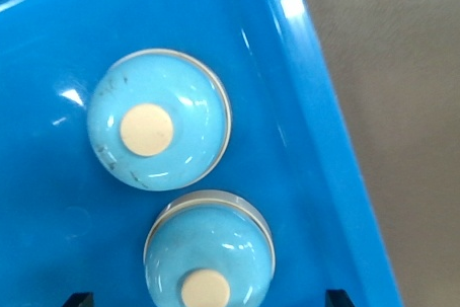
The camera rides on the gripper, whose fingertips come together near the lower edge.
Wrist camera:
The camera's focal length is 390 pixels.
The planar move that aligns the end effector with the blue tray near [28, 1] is 3.3 inches left and 5.1 inches up.
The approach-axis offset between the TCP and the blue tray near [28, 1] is 1.3 inches.
